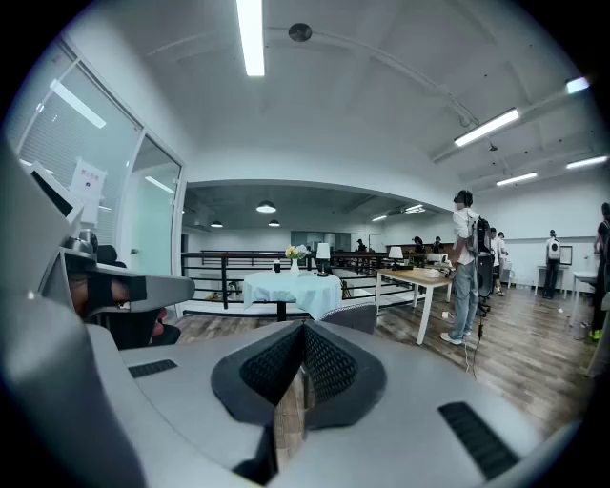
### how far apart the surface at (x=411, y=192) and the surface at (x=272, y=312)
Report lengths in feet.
12 ft

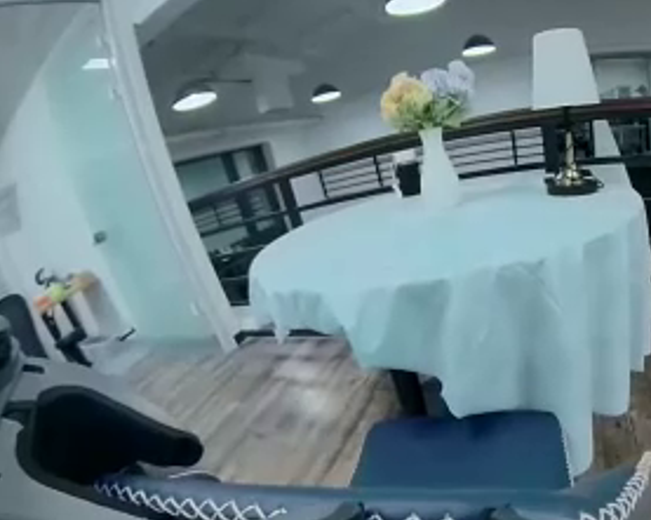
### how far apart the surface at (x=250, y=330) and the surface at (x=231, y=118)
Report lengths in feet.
12 ft

